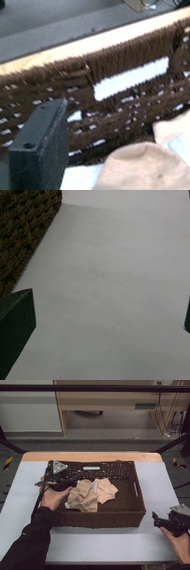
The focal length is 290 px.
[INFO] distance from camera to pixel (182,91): 0.28 meters
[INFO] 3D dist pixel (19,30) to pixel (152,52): 1.52 meters
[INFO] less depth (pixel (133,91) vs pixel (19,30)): pixel (133,91)
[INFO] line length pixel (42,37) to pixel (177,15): 1.19 meters
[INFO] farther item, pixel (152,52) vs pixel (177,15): pixel (177,15)
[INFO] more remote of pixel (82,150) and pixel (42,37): pixel (42,37)
